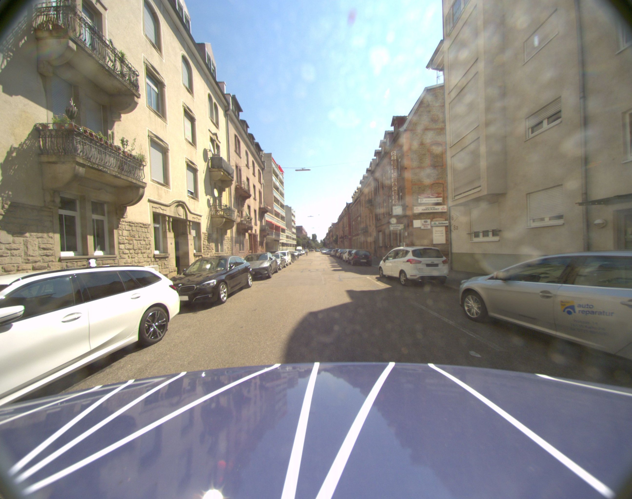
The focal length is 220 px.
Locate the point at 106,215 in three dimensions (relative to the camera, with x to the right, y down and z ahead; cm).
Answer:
(-795, -137, 836)

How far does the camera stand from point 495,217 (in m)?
9.77

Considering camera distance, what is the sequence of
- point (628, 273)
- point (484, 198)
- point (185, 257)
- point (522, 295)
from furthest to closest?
point (185, 257) > point (484, 198) > point (522, 295) > point (628, 273)

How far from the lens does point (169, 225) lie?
1190 cm

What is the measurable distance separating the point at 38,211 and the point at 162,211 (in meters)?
5.13

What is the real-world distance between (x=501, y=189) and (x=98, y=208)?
15692mm

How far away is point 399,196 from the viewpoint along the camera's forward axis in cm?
2176

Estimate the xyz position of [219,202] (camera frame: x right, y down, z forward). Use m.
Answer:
(-8.32, -4.21, 18.85)

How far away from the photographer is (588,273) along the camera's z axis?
275cm

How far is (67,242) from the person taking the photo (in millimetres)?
7305

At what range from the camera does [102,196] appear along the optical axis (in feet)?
26.3

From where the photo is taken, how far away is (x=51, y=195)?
627cm

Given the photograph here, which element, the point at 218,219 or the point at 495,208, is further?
the point at 218,219

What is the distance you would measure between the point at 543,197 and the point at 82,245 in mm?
15674

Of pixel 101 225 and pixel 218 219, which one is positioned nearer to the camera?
pixel 101 225

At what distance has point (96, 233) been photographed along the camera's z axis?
840 centimetres

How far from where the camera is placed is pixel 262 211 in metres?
32.8

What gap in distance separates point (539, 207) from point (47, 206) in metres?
15.4

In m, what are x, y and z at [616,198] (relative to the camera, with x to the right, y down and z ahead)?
(7.65, -1.37, 5.67)

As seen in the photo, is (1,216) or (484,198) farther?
(484,198)

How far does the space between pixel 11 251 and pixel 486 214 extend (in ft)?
53.6

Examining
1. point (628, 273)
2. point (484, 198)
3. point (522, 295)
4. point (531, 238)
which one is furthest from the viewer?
point (484, 198)

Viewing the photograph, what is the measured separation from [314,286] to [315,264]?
1275cm
